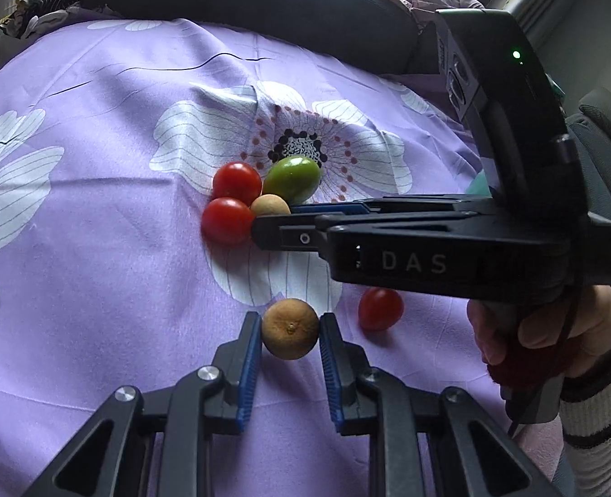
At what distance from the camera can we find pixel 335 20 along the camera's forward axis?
426mm

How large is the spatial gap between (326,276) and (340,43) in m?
0.536

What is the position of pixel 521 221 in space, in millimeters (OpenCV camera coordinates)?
(74, -9, 73)

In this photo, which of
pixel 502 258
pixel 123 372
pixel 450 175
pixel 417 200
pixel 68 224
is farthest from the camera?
pixel 450 175

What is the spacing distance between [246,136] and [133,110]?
96 mm

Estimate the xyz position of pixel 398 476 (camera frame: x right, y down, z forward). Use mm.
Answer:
(20, 47, 41)

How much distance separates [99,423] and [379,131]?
0.290 meters

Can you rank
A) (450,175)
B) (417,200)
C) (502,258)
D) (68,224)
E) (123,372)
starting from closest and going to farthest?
(502,258)
(123,372)
(68,224)
(417,200)
(450,175)

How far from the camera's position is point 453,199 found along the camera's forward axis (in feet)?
0.451

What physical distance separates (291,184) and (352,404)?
134mm

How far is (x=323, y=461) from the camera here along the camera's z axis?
3.64 inches

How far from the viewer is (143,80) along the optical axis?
0.181 m

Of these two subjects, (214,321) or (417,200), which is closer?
(214,321)

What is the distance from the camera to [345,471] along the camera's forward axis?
9.1 centimetres

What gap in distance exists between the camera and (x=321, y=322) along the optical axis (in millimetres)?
112

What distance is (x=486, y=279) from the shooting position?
0.209 feet

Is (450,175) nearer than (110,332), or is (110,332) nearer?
(110,332)

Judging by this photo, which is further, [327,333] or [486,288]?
[327,333]

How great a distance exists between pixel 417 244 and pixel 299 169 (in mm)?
118

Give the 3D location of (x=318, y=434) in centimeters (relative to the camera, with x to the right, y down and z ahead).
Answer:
(0.6, 8.1, 10.3)

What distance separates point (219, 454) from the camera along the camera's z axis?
80 millimetres

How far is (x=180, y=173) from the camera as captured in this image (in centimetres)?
13.7

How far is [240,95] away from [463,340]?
0.868ft
